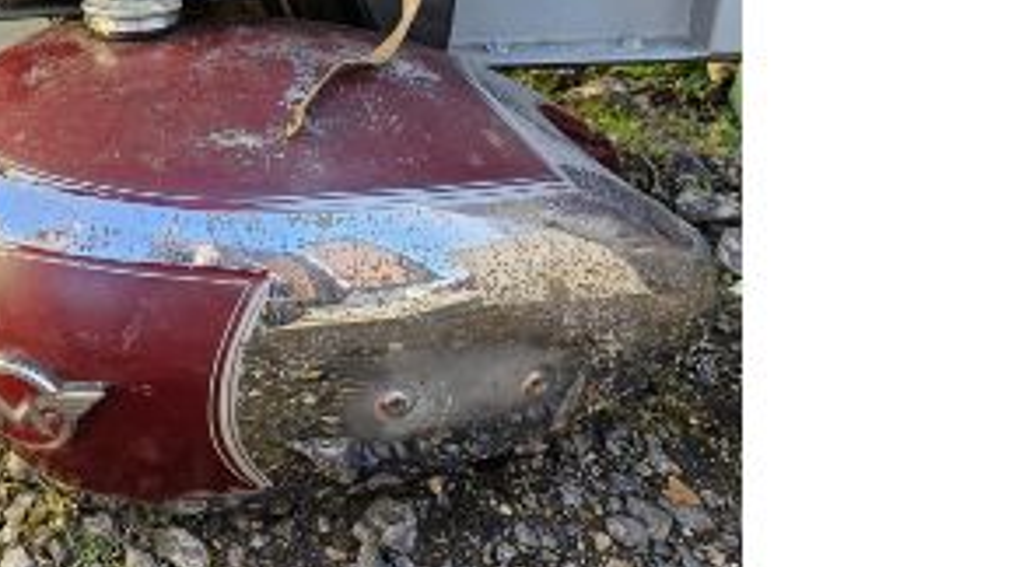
line length the chrome fuel cap at pixel (131,12) to the motorcycle petrol tank at pixel (274,260): 21 cm
depth of the chrome fuel cap at pixel (131,12): 127 cm
